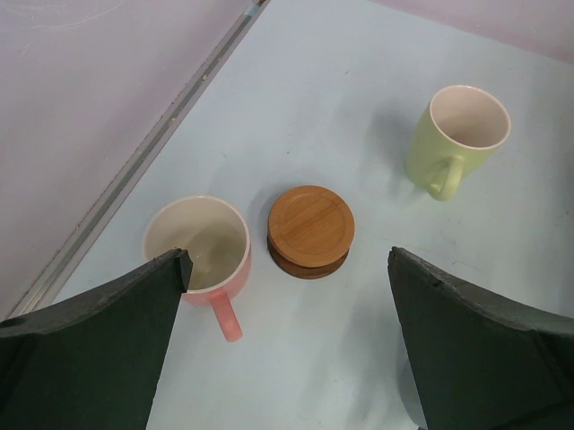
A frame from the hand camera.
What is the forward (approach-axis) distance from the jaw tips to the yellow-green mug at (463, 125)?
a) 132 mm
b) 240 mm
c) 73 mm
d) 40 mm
b
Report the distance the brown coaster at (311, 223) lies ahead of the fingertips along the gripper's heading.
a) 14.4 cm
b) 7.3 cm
a
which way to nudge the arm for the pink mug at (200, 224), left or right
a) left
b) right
a
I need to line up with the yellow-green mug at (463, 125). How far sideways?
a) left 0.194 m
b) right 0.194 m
b
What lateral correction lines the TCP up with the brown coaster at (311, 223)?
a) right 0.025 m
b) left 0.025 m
a
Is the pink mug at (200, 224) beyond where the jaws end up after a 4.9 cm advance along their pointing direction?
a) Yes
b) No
a
